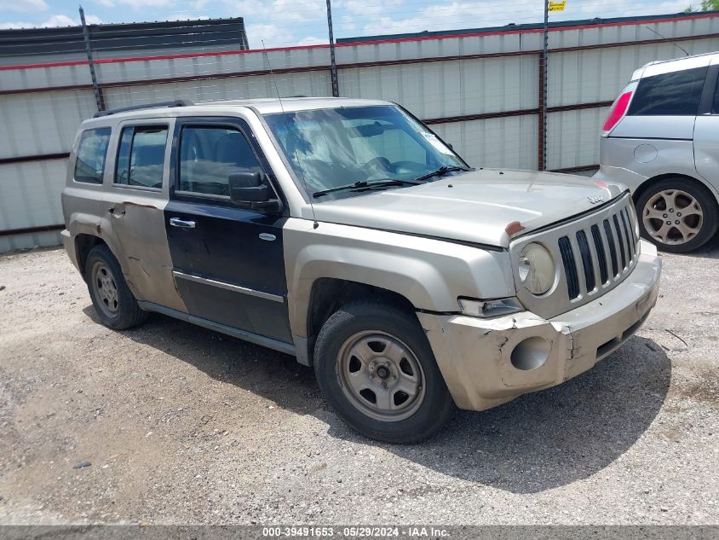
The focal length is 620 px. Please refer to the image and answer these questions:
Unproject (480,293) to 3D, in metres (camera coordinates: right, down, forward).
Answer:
(0.56, 0.11, 2.88)

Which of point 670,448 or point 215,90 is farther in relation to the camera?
point 215,90

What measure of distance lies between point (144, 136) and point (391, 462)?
3.18 metres

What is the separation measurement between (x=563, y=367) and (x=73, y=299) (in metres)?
5.72

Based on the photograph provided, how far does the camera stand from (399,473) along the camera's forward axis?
3.21m

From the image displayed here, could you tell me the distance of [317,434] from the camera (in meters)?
3.66

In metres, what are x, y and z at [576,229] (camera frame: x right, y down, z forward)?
(1.14, -0.21, 3.25)

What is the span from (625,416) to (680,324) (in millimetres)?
1631

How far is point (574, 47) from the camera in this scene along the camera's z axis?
36.1ft

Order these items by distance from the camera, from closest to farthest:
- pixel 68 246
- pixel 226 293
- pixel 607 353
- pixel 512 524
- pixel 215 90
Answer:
1. pixel 512 524
2. pixel 607 353
3. pixel 226 293
4. pixel 68 246
5. pixel 215 90

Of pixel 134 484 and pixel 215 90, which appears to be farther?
pixel 215 90

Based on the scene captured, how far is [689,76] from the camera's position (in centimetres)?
652

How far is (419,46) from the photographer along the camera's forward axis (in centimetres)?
1040

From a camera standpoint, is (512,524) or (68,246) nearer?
(512,524)

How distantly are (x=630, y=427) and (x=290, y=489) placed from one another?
6.26ft

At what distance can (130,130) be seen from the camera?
4993 millimetres

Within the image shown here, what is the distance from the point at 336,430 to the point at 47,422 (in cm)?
199

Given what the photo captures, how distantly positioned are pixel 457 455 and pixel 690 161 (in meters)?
4.68

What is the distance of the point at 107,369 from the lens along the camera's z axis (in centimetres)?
487

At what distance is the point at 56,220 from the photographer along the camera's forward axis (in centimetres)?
982

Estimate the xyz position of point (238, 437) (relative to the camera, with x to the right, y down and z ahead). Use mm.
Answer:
(-727, 1007, 3713)

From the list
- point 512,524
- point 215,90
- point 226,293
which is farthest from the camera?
point 215,90

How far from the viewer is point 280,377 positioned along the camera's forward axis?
4473mm
